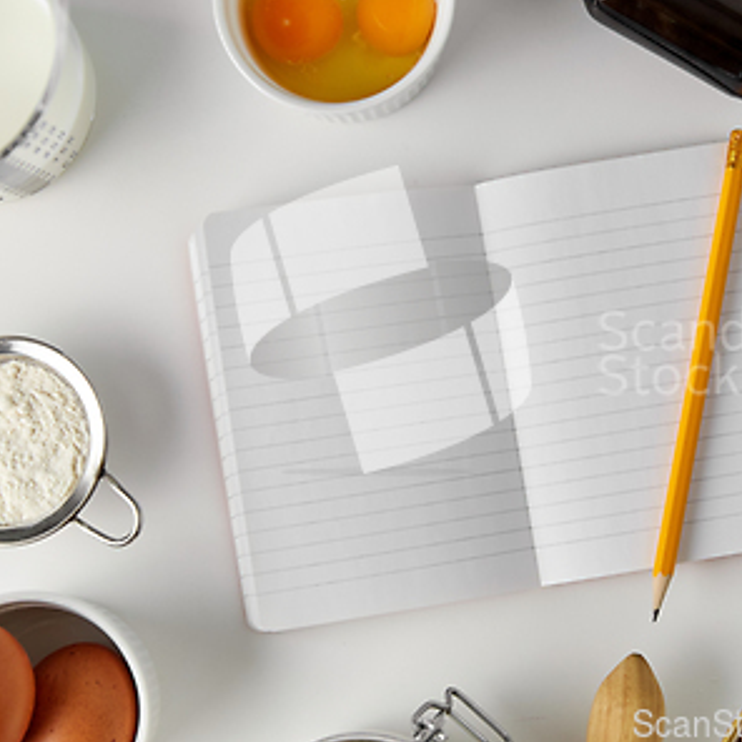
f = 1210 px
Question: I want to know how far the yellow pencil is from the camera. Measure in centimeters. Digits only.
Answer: 45.8

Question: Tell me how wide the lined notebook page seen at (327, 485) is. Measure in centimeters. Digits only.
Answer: 11.0

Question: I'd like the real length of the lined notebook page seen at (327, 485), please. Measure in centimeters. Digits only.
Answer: 16.6

